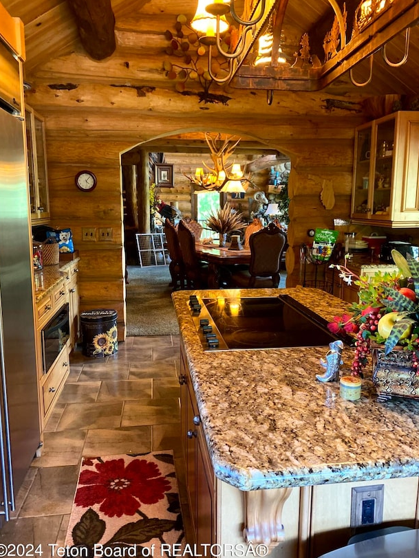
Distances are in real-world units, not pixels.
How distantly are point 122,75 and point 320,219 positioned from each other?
2.47 metres

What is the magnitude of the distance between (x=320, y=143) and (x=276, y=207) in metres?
6.48

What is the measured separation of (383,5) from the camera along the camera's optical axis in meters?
1.36

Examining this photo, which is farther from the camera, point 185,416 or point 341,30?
point 185,416

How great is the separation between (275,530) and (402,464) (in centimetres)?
34

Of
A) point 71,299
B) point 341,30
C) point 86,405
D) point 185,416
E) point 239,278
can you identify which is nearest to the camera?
point 341,30

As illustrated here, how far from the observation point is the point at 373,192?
4344mm

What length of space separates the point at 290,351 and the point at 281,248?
3615mm

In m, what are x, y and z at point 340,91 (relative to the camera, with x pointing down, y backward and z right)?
(-1.95, -4.54, 1.35)

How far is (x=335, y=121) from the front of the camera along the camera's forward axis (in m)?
4.59

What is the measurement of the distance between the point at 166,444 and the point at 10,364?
3.75 ft

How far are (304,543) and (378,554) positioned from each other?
0.68 feet

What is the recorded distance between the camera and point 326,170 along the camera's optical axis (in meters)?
4.65

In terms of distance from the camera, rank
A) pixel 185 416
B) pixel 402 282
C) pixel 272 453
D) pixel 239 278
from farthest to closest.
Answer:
pixel 239 278 > pixel 185 416 > pixel 402 282 > pixel 272 453

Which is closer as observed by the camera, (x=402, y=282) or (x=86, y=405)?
(x=402, y=282)

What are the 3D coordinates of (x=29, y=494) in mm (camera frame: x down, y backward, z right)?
(1108, -2244, -926)

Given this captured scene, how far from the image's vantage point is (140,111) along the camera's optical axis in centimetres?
432

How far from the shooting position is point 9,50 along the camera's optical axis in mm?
2081

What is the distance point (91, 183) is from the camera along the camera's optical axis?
4326mm

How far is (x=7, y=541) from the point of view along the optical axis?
6.34 ft

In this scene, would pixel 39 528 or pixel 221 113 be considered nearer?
pixel 39 528

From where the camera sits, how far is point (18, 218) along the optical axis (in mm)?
2144

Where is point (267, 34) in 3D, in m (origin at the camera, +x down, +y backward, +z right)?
(-1.08, -1.94, 0.26)
